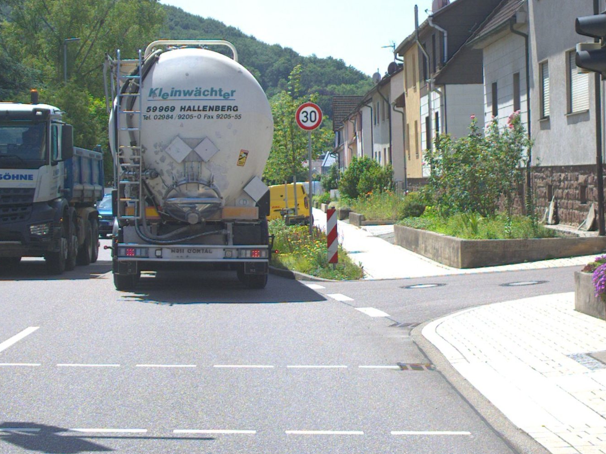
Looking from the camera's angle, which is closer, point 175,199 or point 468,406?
point 468,406

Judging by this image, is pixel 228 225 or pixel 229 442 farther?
pixel 228 225

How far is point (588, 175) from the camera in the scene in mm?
31448

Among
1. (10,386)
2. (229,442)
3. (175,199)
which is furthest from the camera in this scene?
(175,199)

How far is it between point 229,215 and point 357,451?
1419cm

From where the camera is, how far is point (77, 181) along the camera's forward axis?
32.6 metres

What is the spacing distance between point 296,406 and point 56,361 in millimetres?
3756

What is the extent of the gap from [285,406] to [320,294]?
40.8ft

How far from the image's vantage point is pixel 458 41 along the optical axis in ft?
180

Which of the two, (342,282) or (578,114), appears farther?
(578,114)

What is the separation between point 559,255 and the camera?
2837cm

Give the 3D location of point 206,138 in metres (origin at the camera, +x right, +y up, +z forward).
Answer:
(-1.41, 1.30, 22.88)

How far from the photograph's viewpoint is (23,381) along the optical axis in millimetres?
12865

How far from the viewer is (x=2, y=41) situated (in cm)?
6992

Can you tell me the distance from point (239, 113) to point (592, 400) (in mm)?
12281

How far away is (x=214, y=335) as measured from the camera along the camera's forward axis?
17.2 metres

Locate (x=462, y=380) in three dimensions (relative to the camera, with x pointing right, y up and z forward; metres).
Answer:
(1.35, -1.29, 13.20)

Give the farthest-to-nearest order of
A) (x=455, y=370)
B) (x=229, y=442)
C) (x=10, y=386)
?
1. (x=455, y=370)
2. (x=10, y=386)
3. (x=229, y=442)

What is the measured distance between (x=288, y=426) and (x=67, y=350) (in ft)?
17.5

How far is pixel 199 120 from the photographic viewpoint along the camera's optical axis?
22901 millimetres

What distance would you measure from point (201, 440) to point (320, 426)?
40.1 inches

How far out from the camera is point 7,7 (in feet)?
235

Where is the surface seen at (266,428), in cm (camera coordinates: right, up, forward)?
(-24, -134, 1044)
